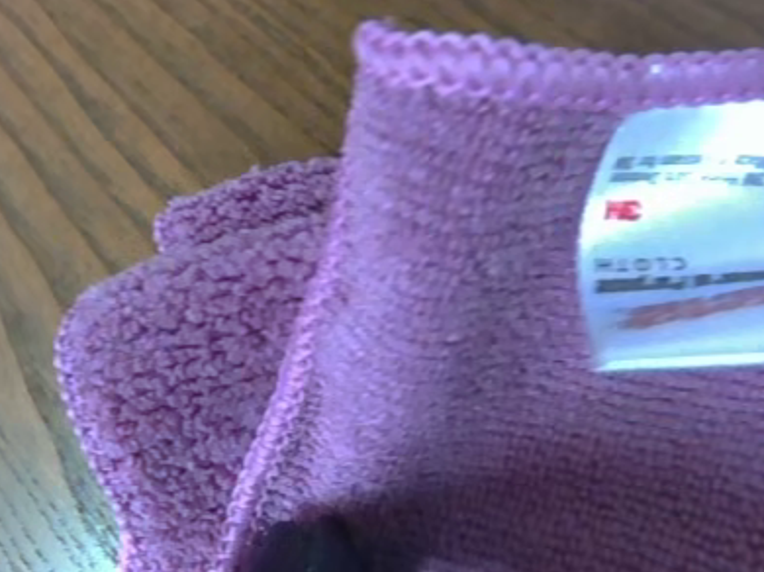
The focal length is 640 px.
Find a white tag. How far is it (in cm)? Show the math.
Pixel: (702, 298)
Edge pixels: (725, 105), (739, 363)
Span in pixels = sqrt((739 - 725)^2 + (363 - 105)^2) = 258 px
Actual span: about 3.7 cm
Distance from the camera = focal length * actual span / span in pixels = 640 * 3.7 / 258 = 9.2 cm
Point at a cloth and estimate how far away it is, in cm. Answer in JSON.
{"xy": [631, 529], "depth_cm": 9.2}
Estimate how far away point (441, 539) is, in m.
0.10
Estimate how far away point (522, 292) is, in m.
0.10
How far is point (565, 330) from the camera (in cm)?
9.7
